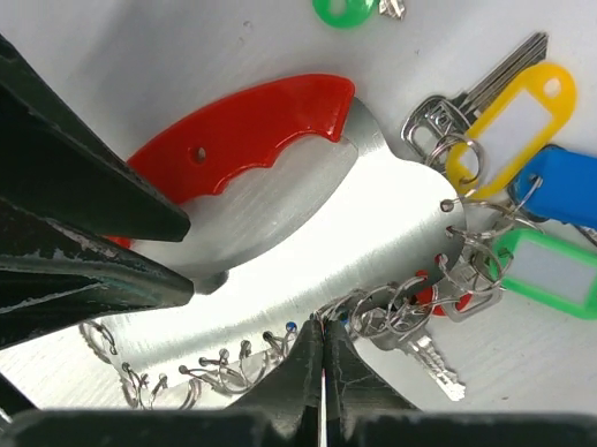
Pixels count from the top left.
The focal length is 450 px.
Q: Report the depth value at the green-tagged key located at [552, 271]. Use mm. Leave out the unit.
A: 156
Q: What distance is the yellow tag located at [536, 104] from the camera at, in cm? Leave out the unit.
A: 14.4
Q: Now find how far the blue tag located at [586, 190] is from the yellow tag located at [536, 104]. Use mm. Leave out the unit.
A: 33
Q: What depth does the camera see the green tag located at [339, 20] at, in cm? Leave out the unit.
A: 14.5
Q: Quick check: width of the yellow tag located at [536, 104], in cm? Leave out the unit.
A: 2.2
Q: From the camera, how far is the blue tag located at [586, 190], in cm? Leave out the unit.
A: 14.6
